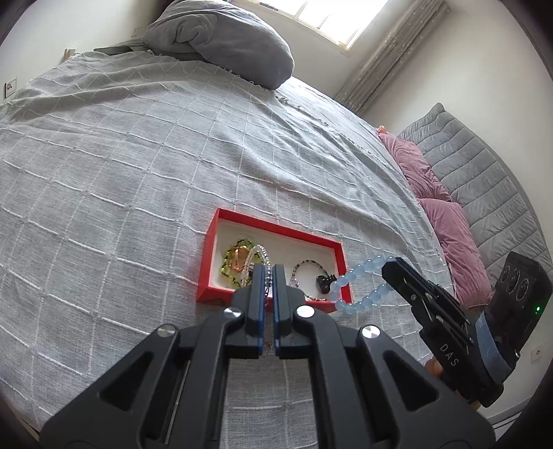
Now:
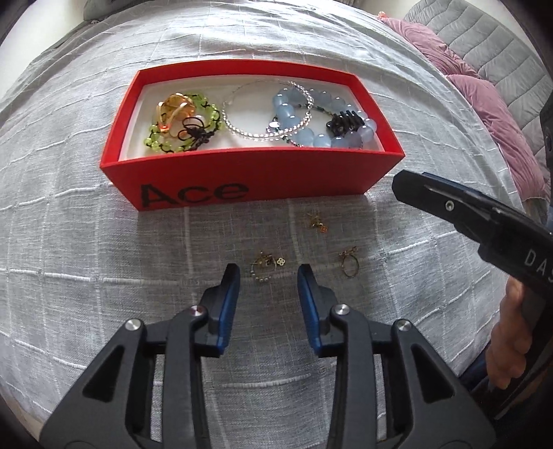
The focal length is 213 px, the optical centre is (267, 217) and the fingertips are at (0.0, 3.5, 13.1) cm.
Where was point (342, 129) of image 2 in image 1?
[324, 286]
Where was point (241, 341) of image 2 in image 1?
[248, 384]
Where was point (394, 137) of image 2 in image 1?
[349, 290]
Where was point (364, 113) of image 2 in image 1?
[337, 273]
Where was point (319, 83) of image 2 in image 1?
[317, 247]
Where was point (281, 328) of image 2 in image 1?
[269, 380]
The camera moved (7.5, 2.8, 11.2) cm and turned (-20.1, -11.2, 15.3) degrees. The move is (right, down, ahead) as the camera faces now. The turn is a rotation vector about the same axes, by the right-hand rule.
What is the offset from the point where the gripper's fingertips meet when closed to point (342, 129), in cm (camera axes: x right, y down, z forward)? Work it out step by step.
In image 1: (324, 286)
Lens distortion: too large to triangulate
Estimated depth ≈ 12.3 cm
Right of the camera ≈ 4.8 cm
Down from the camera ≈ -5.7 cm
Offset = (right, down, depth) - fingertips = (4.8, -5.7, 12.3) - (0.0, 3.5, 13.1) = (4.8, -9.2, -0.8) cm
Is that point where the fingertips would close? no
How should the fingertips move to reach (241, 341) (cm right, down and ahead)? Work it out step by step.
In image 1: (248, 384)
Lens distortion: too large to triangulate
Estimated depth ≈ 11.2 cm
Right of the camera ≈ -1.6 cm
Down from the camera ≈ 7.5 cm
Offset = (right, down, depth) - fingertips = (-1.6, 7.5, 11.2) - (0.0, 3.5, 13.1) = (-1.6, 4.0, -1.9) cm
Is that point where the fingertips would close? no
